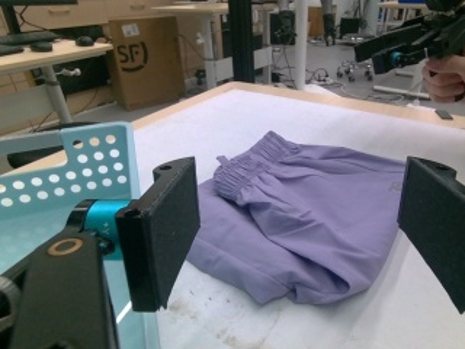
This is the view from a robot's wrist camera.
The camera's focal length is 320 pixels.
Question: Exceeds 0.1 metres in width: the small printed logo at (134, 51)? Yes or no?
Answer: yes

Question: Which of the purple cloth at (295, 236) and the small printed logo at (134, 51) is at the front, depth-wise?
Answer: The purple cloth is the nearer one.

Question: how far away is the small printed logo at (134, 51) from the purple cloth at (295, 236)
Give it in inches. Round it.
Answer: Approximately 99 inches.

